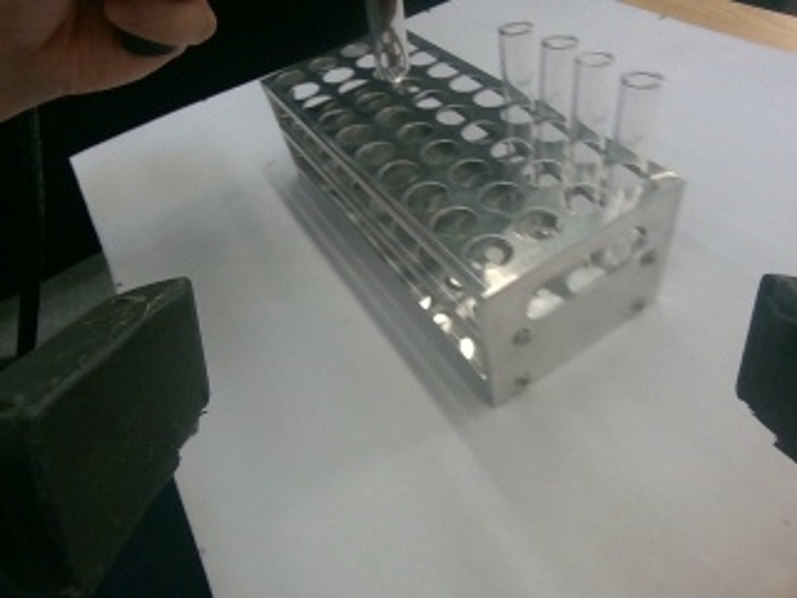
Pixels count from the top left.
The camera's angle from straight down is 43°.
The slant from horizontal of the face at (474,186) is 0°.
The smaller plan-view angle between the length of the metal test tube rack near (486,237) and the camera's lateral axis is 60°.
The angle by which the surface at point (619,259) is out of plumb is 7°.
